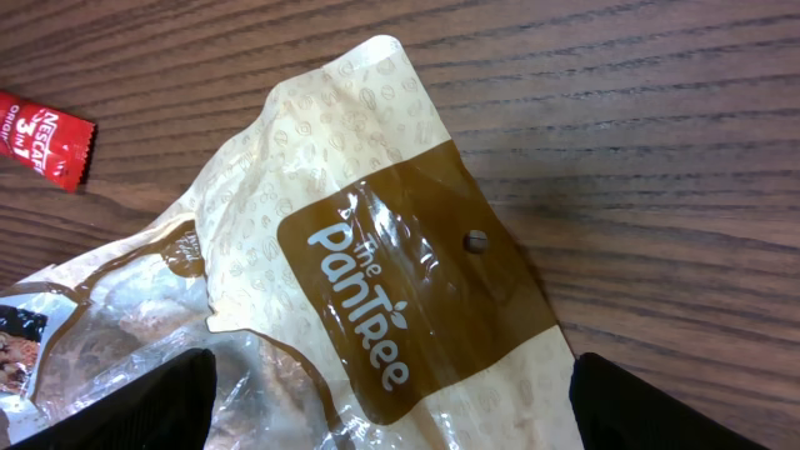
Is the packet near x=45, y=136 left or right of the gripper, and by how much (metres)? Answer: Roughly 0.160 m to the left for the packet near x=45, y=136.
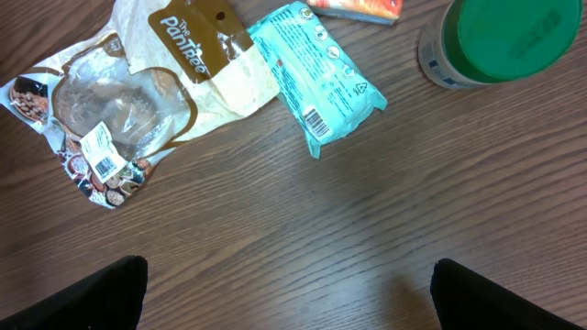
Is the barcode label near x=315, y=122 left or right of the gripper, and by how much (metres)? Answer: Roughly 0.020 m to the right for the barcode label near x=315, y=122.
